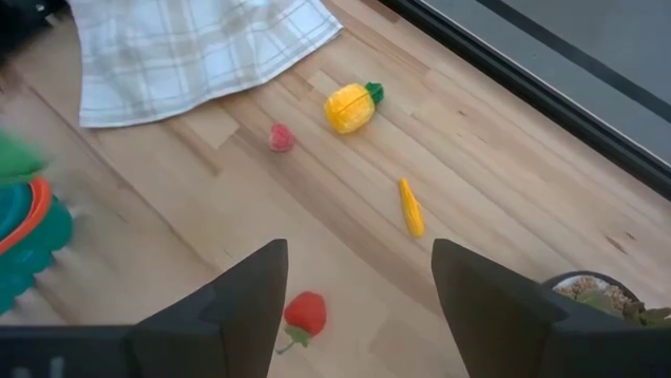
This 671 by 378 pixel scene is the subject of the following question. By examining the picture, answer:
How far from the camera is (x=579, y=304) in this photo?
0.065 m

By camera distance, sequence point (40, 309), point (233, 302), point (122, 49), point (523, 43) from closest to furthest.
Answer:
1. point (233, 302)
2. point (40, 309)
3. point (122, 49)
4. point (523, 43)

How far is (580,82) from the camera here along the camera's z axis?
1374 millimetres

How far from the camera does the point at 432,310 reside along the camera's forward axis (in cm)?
35.0

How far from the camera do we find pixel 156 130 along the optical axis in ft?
1.326

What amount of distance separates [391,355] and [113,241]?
318 millimetres

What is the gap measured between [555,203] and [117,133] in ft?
1.690

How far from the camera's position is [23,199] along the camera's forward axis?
0.279 meters

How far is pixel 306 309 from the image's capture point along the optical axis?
0.321 meters

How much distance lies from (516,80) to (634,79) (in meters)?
1.420

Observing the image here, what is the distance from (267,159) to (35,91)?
0.308m

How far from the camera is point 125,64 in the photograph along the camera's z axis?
40.8 centimetres

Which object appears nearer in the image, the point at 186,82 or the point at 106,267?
the point at 106,267

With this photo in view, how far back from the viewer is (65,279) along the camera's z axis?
0.354 m

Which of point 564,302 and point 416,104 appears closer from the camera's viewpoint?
point 564,302

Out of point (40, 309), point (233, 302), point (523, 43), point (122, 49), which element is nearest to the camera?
point (233, 302)

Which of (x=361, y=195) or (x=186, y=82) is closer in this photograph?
(x=361, y=195)

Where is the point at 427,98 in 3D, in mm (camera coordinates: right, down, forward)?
(113, -111, 420)

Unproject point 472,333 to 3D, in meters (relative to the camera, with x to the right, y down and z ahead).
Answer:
(0.033, 0.035, 0.083)

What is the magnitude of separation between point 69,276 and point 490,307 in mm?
427

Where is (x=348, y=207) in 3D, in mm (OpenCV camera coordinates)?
(15, 21, 380)

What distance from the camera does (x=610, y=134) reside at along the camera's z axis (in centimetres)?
39.8

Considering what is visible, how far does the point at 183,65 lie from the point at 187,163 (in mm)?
125
